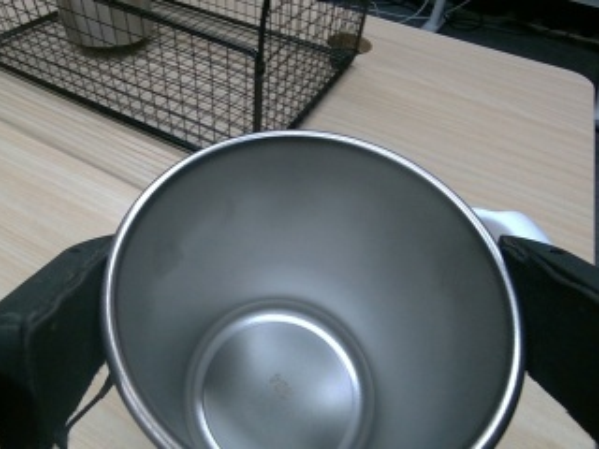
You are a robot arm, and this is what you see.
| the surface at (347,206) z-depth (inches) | 4.2 |
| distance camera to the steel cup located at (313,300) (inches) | 4.7 |
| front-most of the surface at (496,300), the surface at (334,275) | surface at (496,300) |
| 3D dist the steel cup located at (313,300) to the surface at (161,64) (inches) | 13.7 |
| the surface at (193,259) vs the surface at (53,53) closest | surface at (193,259) |
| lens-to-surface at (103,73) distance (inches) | 14.5 |
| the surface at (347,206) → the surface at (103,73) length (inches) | 14.0 |
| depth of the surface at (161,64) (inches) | 15.2 |
